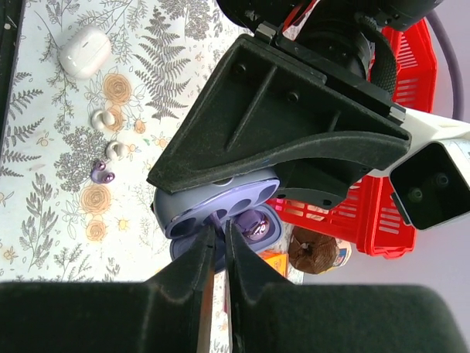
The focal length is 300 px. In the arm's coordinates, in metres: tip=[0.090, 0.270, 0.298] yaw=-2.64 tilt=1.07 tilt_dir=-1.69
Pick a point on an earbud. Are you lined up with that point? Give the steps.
Earbud: pixel (103, 119)
Going straight down, the gripper lands at: (220, 228)
Offset right in the image ≈ 0.072 m (measured parallel to the ground, though from here the point appears left of the landing spot)
Offset up in the image ≈ 0.089 m
Image right, in the arm's axes = (cos(yaw), sin(yaw)) = (cos(-2.64), sin(-2.64)) = (-0.877, -0.481)
Image up, in the arm's axes = (-sin(yaw), cos(yaw)) = (0.481, -0.877)
Move = offset right × image right + offset up × image up = 0.072 × (-0.877, -0.481) + 0.089 × (0.481, -0.877) = (-0.020, -0.113) m
New position = tip + move = (0.090, 0.270) + (-0.020, -0.113) = (0.070, 0.157) m
Distance to move = √((-0.020)² + (-0.113)²) = 0.115 m
Lined up (within 0.02 m)? 0.115 ≥ 0.02, so no
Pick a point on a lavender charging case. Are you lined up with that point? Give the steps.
Lavender charging case: pixel (182, 212)
Going straight down, the gripper lands at: (220, 228)
Offset right in the image ≈ -0.025 m
Offset up in the image ≈ 0.011 m
Image right, in the arm's axes = (cos(yaw), sin(yaw)) = (cos(-2.64), sin(-2.64)) = (-0.877, -0.481)
Image up, in the arm's axes = (-sin(yaw), cos(yaw)) = (0.481, -0.877)
Move = offset right × image right + offset up × image up = -0.025 × (-0.877, -0.481) + 0.011 × (0.481, -0.877) = (0.027, 0.002) m
New position = tip + move = (0.090, 0.270) + (0.027, 0.002) = (0.117, 0.272) m
Distance to move = √(0.027² + 0.002²) = 0.027 m
Lined up (within 0.02 m)? 0.027 ≥ 0.02, so no
